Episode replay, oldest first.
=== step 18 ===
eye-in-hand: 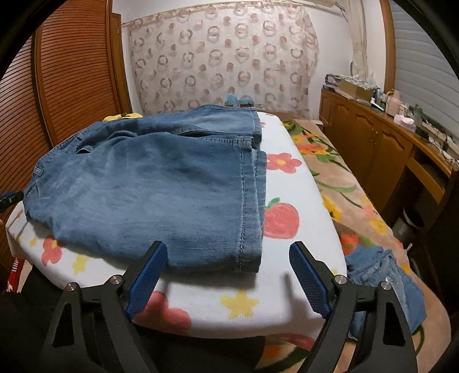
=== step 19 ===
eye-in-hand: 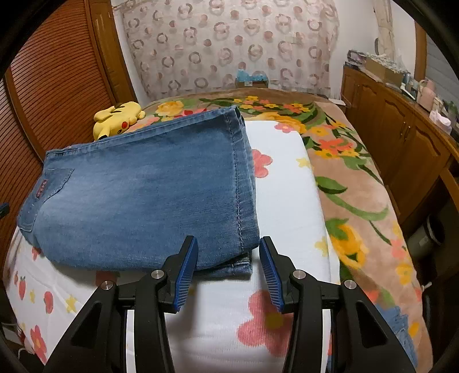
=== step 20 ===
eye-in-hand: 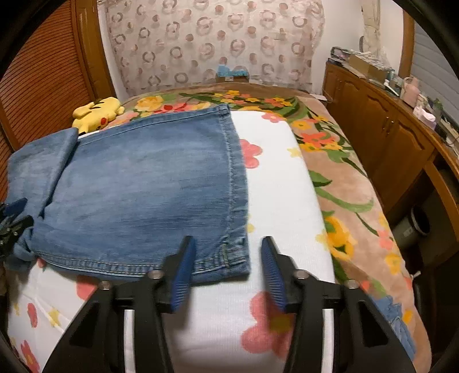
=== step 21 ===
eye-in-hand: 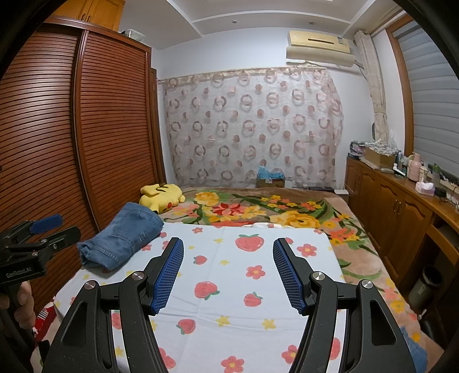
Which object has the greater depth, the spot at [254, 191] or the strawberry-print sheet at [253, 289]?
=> the spot at [254, 191]
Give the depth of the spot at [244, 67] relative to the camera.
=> about 1.66 m
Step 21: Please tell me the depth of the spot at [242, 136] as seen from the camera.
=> about 1.98 m
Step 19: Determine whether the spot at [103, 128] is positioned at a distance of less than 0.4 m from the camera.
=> no
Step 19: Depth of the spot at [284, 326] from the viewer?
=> about 0.09 m
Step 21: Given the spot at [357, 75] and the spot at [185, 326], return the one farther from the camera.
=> the spot at [357, 75]
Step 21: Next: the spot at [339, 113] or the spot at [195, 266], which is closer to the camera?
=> the spot at [195, 266]
